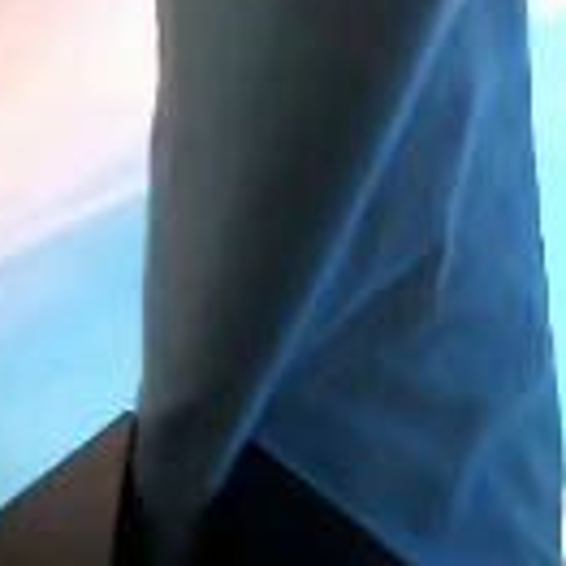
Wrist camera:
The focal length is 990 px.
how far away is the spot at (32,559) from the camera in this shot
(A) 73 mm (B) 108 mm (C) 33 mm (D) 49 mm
B
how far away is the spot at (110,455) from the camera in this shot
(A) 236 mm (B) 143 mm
B
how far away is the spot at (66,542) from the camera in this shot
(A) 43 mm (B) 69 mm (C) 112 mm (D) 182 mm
C
